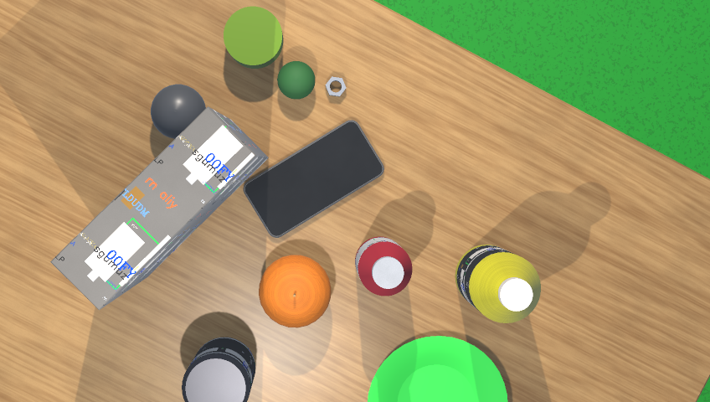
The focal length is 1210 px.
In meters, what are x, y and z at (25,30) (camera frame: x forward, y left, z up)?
(1.270, 0.346, 0.179)

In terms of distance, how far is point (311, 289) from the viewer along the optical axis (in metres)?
1.222

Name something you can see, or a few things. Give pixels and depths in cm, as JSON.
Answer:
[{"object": "phone", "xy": [313, 178], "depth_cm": 127.7}, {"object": "cylinder", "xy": [253, 37], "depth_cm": 123.4}, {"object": "nut", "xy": [336, 93], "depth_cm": 127.3}, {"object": "bottle", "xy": [498, 283], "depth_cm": 112.7}]

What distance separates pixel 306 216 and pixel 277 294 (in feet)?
0.328

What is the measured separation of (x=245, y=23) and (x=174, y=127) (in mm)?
129

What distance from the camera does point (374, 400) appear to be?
127.8 cm

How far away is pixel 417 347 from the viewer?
1.279 m

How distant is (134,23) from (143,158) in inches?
5.63

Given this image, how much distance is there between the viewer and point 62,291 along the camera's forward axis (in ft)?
4.196

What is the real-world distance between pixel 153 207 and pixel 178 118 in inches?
9.86

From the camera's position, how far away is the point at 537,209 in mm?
1295

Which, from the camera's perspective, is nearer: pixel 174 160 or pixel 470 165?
pixel 174 160

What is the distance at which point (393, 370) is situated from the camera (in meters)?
1.281

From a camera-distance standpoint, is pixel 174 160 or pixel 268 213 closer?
pixel 174 160

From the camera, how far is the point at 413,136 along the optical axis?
1.287 m

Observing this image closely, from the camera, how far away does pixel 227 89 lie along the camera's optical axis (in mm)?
1279

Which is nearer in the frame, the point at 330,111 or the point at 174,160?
the point at 174,160

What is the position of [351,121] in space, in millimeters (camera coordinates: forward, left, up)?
(1277, 4, 84)
